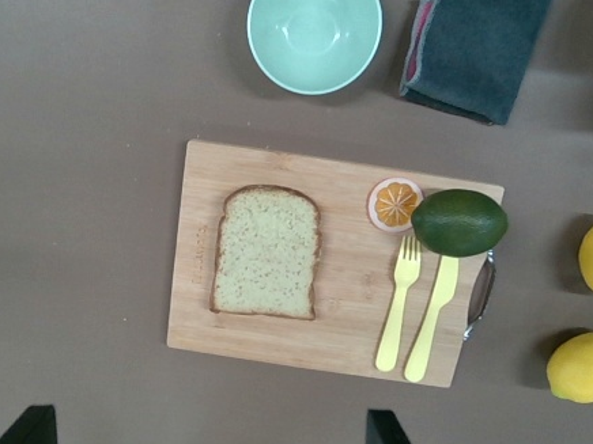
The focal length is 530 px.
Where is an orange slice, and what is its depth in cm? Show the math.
Position in the image: (393, 197)
Endpoints: (382, 228), (403, 178)
Span in pixels = √((403 − 382)² + (228 − 178)²) = 54 px
Actual span ≈ 5.6 cm
Distance from the camera = focal length × actual span ÷ span in pixels = 530 × 5.6 ÷ 54 = 55.0 cm
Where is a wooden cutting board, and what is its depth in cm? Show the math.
Position in the image: (336, 342)
Endpoints: (316, 368), (346, 164)
Span in pixels = √((346 − 316)² + (368 − 164)²) = 206 px
Actual span ≈ 23.5 cm
Distance from the camera = focal length × actual span ÷ span in pixels = 530 × 23.5 ÷ 206 = 60.5 cm
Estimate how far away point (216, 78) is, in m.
0.536
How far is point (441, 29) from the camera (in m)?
0.493
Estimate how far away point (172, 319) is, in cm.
59.5
